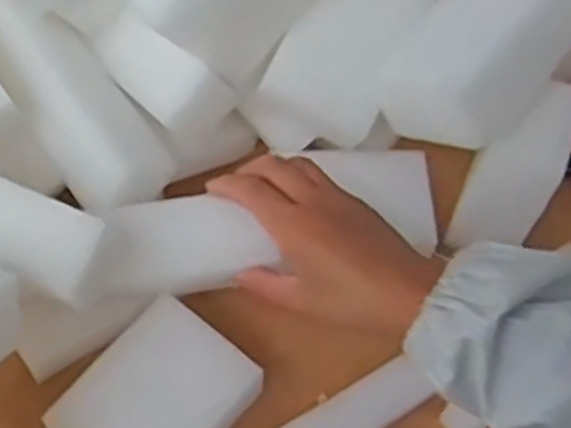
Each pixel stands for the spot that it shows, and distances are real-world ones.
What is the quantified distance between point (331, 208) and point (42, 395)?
232 millimetres

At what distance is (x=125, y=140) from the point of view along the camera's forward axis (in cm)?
55.0

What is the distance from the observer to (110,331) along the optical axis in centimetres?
54.2

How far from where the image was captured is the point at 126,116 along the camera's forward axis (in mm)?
564

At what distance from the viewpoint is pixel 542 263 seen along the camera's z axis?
44.1 centimetres

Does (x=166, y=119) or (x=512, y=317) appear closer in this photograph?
(x=512, y=317)

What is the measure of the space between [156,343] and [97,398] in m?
0.050

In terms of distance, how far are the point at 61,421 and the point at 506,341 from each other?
0.266 m

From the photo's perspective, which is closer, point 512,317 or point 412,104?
point 512,317

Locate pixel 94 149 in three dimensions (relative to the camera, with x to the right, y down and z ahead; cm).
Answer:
(-12.4, -4.1, 54.2)

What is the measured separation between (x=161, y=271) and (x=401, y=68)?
0.206 m

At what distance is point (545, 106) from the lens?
22.04 inches

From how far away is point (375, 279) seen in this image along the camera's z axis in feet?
1.503

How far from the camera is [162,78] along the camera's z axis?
1.855 feet

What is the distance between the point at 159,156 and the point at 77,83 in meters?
0.071

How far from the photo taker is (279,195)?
490 millimetres

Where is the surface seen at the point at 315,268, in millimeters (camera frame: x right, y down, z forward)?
(16, 31, 472)

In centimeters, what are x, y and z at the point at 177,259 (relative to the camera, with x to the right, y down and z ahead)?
(-6.9, 2.9, 52.9)

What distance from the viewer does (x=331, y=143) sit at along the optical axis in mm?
628

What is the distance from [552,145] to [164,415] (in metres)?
0.295
